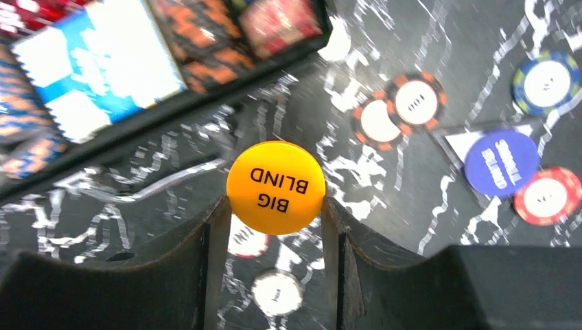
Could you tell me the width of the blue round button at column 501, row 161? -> approx. 0.048 m
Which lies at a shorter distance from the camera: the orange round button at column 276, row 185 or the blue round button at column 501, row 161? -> the orange round button
